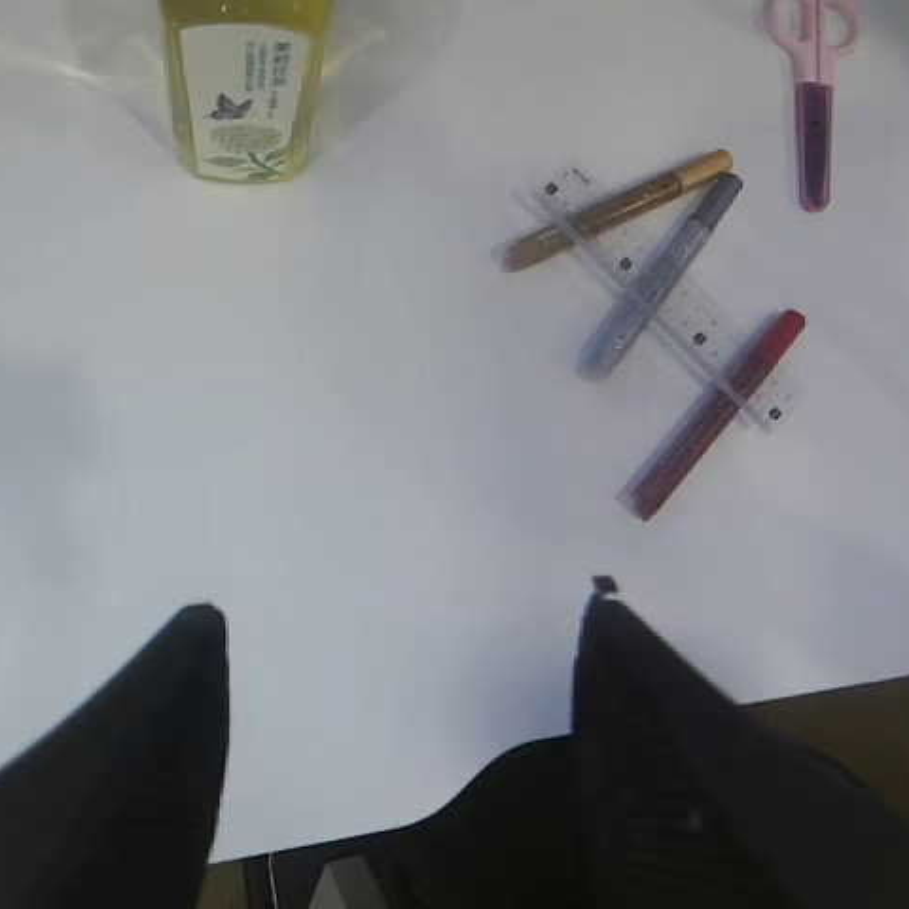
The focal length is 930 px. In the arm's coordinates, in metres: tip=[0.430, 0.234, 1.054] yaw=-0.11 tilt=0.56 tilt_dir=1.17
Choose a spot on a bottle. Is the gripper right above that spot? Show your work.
Bottle: pixel (243, 57)
Going straight down, the gripper lands at: (272, 605)
Gap right in the picture ~ -0.022 m
Gap up in the picture ~ 0.187 m
Picture right, in the arm's axes = (cos(yaw), sin(yaw)) = (cos(-0.11), sin(-0.11)) = (0.994, -0.110)
Picture up, in the arm's axes = (-sin(yaw), cos(yaw)) = (0.110, 0.994)
Move = gap right * picture right + gap up * picture up = -0.022 * (0.994, -0.110) + 0.187 * (0.110, 0.994) = (-0.001, 0.188) m
Target = tip + move = (0.430, 0.234) + (-0.001, 0.188) = (0.429, 0.422) m
Length of the move = sqrt((-0.001)**2 + 0.188**2) = 0.188 m
Lined up (within 0.02 m)? 0.188 >= 0.02, so no
